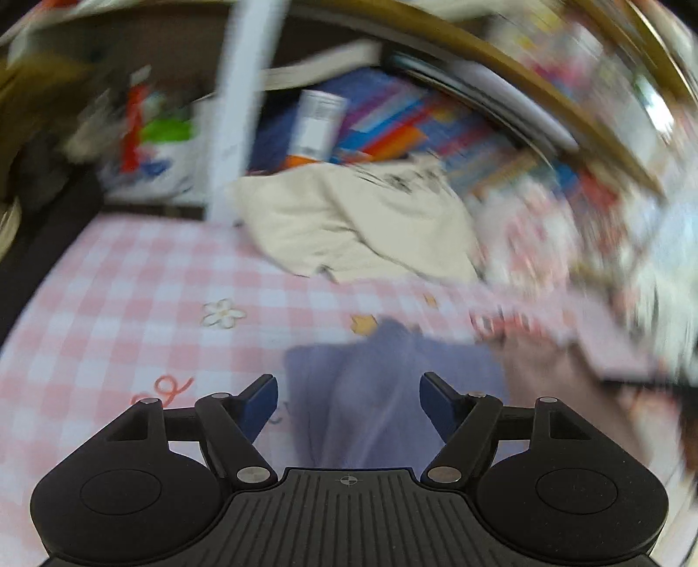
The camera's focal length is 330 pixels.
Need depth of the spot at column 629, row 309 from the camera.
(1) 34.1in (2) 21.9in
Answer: 2
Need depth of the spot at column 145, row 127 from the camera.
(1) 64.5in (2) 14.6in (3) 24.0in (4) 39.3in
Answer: 2
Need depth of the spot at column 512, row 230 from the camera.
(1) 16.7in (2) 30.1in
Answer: 1
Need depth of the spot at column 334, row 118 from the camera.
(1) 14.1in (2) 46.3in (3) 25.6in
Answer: 1
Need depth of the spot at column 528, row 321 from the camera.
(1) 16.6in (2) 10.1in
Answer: 1
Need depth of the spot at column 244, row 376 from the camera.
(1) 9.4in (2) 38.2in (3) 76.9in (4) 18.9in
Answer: 1
